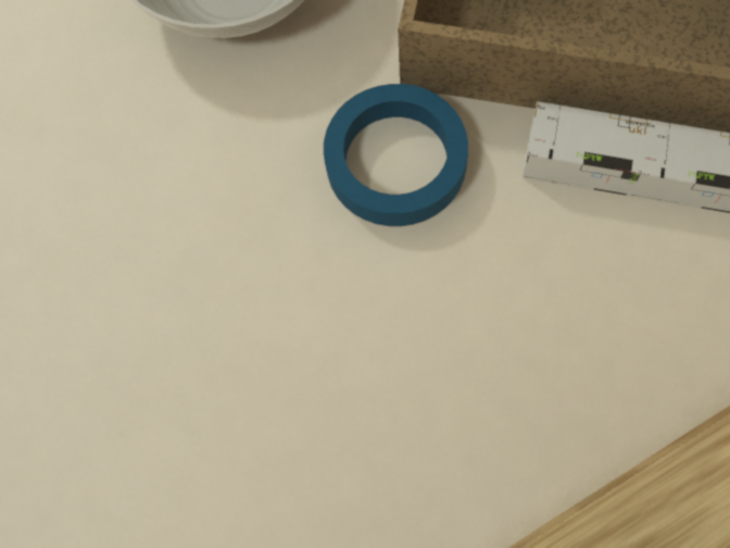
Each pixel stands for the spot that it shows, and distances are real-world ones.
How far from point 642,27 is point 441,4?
0.160m

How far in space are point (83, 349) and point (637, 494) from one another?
1.383 ft

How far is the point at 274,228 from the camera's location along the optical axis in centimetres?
64.5

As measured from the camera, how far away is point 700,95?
1.986ft

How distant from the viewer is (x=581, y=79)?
0.619 meters

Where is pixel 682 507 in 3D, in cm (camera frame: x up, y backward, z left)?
(-8.8, -32.5, -11.9)

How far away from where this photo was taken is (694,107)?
2.034 feet

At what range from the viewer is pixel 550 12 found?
0.692 m

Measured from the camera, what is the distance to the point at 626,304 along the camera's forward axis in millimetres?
610

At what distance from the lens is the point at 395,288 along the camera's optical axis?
62.4 cm

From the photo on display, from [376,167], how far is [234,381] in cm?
18.9

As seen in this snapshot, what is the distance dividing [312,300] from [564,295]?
0.586 ft

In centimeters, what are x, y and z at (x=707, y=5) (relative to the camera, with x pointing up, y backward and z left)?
(21.3, -68.6, -27.2)

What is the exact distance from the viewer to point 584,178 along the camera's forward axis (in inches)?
24.69

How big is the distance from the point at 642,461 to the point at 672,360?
0.076 m

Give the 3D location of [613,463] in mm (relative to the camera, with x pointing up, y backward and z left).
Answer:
(-125, -573, -164)

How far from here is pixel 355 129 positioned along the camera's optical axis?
659 mm
